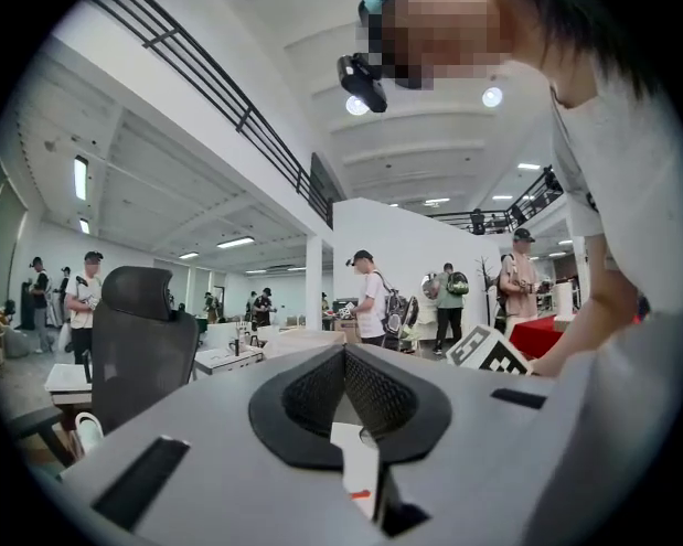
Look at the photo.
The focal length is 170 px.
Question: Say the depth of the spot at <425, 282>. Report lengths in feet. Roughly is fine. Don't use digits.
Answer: Eleven feet.

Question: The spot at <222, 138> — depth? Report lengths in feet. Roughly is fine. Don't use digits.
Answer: Four feet.

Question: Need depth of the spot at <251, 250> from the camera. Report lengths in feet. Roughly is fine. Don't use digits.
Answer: Fifteen feet.

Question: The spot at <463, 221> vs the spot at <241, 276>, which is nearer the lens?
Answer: The spot at <463, 221>.

